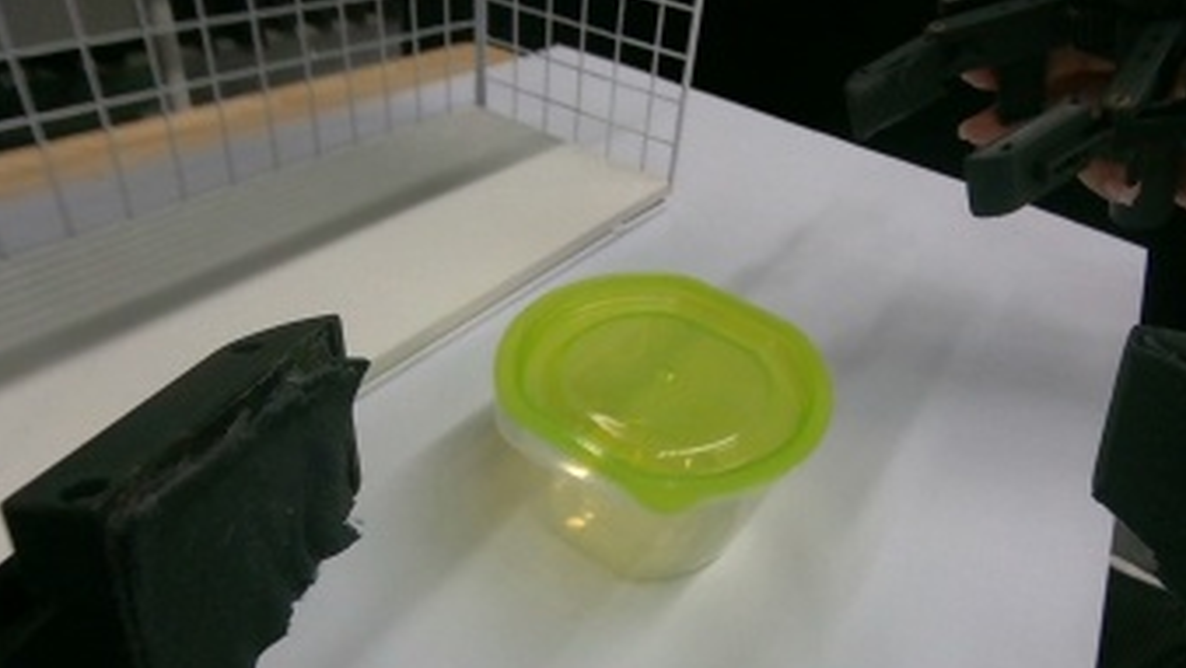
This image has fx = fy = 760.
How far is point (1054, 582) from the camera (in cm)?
27.3
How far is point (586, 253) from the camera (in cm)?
40.3
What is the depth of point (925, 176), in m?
0.56
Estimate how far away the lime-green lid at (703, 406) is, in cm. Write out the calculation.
Real span ≈ 10.2 cm
Edge pixels: (526, 310), (803, 460)
Span in the image = sqrt((803 - 526)^2 + (460 - 310)^2) = 315 px
Distance from the camera = focal length * real span / span in the image = 760 * 10.2 / 315 = 24.6 cm
